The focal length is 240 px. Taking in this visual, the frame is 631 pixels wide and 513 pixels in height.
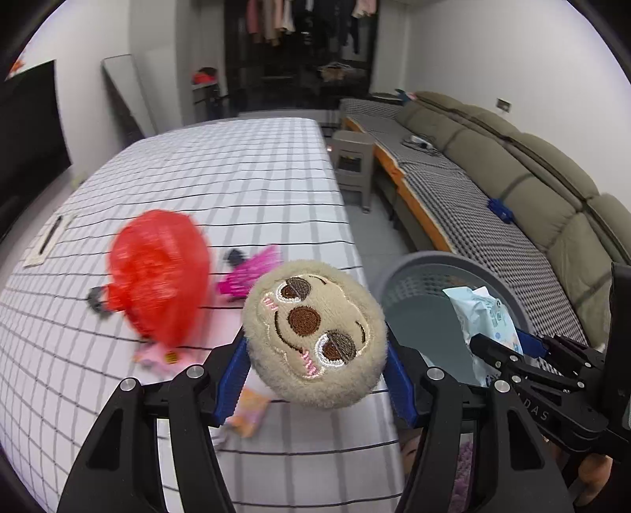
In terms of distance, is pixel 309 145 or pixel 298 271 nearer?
pixel 298 271

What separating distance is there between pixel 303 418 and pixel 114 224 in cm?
44.9

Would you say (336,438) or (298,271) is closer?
(298,271)

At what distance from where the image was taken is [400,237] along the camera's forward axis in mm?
1503

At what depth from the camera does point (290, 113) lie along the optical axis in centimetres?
315.6

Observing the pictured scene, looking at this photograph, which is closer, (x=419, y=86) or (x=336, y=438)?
(x=336, y=438)

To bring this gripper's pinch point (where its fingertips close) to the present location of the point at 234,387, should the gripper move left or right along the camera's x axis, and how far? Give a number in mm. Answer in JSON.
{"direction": "left", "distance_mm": 30}

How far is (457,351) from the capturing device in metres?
0.389

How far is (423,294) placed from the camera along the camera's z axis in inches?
15.42

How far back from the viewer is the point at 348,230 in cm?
33.1

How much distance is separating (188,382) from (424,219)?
45.57 inches

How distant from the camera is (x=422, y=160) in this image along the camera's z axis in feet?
4.515

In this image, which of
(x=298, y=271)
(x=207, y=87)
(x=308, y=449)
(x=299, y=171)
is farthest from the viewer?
(x=207, y=87)

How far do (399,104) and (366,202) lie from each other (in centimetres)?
171.8

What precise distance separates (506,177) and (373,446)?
152.8 cm

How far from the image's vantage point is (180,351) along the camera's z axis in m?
0.196

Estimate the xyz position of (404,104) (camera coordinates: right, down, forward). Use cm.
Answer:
(105.0, -188.8, 227.3)

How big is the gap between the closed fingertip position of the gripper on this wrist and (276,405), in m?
0.095

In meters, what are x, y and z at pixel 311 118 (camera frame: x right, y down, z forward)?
(-0.066, -2.243, 3.238)

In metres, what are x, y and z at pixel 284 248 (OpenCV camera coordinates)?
(-0.039, -0.020, 0.300)

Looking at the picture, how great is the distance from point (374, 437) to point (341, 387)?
11.3 cm

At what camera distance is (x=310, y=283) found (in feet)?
0.359

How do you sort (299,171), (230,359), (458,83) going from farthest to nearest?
(458,83) > (299,171) > (230,359)

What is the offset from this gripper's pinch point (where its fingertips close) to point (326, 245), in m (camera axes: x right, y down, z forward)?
(0.014, -0.058, 0.176)

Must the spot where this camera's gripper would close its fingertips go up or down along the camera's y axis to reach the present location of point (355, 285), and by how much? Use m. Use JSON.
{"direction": "up", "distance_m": 0.025}

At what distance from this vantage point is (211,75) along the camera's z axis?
7.564 ft

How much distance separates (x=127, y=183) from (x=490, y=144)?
189.7 cm
